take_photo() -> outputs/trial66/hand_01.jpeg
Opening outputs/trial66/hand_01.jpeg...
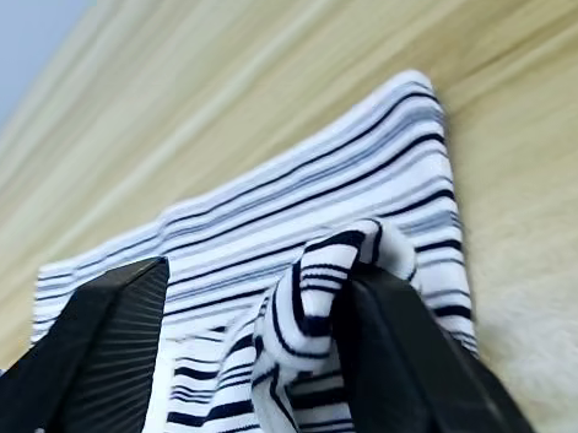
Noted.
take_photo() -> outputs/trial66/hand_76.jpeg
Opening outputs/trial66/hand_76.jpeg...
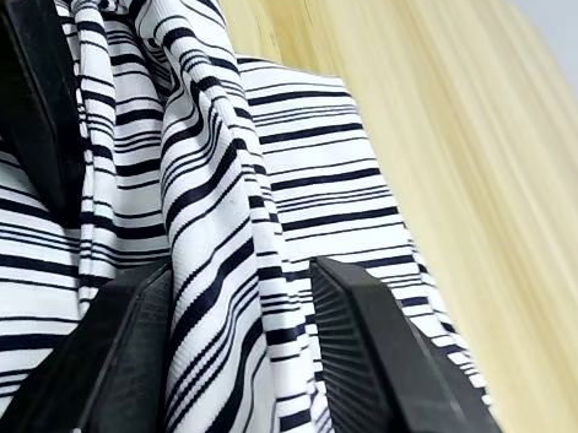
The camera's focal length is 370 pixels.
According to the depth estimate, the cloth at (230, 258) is 10.6 cm from the camera.
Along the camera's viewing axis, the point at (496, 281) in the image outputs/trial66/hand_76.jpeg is 25.1 cm out.
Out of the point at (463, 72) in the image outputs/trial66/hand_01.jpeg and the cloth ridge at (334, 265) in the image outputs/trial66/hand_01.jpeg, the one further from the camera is the point at (463, 72) in the image outputs/trial66/hand_01.jpeg.
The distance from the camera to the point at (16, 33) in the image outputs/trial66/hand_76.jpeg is 8.9 cm.
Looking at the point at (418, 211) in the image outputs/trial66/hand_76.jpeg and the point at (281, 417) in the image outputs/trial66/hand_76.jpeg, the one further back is the point at (418, 211) in the image outputs/trial66/hand_76.jpeg.
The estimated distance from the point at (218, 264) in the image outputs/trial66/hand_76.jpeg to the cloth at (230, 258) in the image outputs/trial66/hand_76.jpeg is 0.4 cm.
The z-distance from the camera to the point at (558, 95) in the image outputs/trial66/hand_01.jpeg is 13.0 cm.
